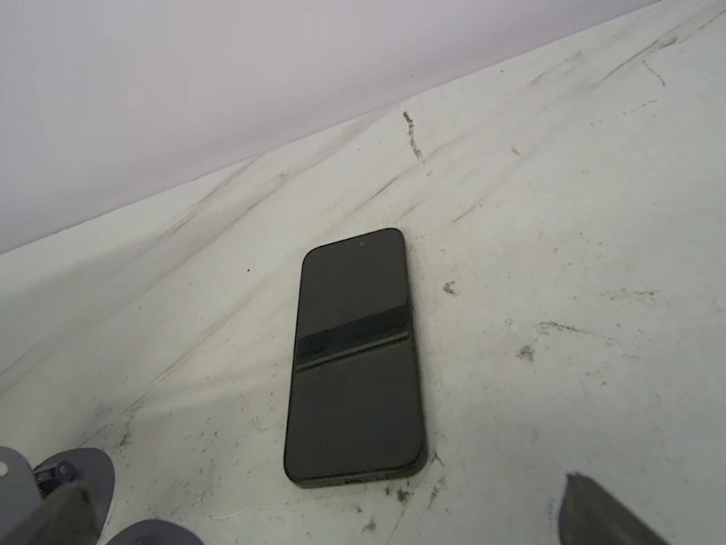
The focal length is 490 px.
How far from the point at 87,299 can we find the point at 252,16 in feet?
0.901

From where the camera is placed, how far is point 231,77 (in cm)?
44.9

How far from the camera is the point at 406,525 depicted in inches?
8.69

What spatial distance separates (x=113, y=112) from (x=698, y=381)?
19.47 inches

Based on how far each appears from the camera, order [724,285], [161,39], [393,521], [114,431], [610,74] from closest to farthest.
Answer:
[393,521]
[724,285]
[114,431]
[610,74]
[161,39]

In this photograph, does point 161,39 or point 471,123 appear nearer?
point 471,123

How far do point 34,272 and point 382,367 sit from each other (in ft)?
1.305

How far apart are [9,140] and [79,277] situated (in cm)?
17.5

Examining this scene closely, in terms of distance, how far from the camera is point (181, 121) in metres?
0.474

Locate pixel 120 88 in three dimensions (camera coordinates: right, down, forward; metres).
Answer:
(-0.238, -0.168, 0.445)

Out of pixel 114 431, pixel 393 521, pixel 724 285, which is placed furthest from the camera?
pixel 114 431

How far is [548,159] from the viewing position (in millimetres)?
335

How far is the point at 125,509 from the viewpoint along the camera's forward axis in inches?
10.47

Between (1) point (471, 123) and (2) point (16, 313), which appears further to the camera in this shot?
(2) point (16, 313)

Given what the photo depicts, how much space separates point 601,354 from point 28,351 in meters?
0.410

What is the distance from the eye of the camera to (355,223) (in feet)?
1.169

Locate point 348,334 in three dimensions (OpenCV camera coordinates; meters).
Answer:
(-0.010, 0.032, 0.284)

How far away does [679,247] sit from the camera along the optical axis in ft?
0.867

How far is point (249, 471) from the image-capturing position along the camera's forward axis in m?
0.258

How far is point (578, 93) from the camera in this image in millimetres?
369

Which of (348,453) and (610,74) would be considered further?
(610,74)

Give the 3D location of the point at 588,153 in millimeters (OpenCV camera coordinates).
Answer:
(145, -74, 326)

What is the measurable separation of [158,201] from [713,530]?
461mm
